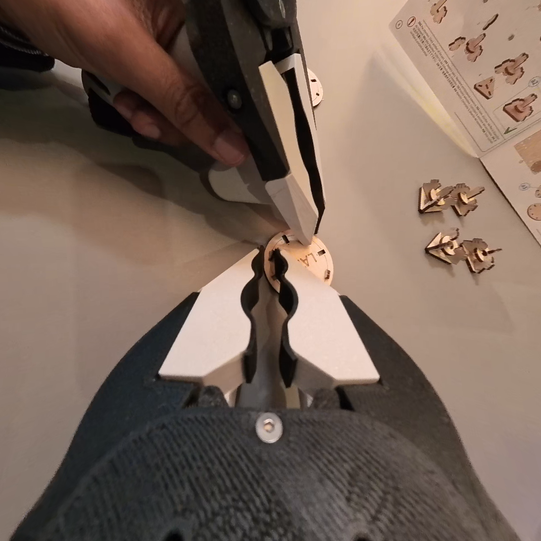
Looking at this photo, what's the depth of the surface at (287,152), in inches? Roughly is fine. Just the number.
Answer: 4
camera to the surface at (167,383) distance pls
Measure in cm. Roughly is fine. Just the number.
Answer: 6
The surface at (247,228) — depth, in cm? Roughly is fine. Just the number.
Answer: 16
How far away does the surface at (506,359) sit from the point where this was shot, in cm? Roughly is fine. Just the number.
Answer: 20
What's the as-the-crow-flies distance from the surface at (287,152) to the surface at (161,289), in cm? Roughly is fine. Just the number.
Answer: 10
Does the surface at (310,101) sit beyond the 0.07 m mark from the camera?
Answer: yep
